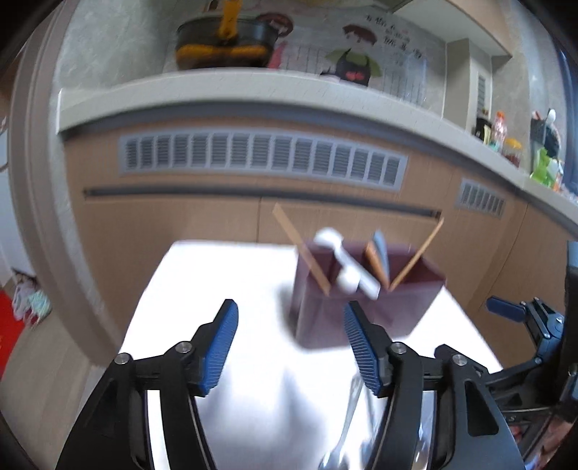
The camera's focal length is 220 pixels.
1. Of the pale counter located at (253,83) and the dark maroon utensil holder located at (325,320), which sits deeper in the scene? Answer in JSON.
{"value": "pale counter"}
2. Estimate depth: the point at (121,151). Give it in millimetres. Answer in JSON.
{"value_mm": 325}
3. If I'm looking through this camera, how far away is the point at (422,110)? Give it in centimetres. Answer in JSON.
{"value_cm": 32.0}
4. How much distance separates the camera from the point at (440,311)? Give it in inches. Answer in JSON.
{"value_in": 12.8}
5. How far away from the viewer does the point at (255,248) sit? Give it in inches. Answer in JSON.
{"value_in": 17.4}
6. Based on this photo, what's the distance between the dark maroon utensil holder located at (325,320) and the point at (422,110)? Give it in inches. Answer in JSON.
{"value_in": 16.5}
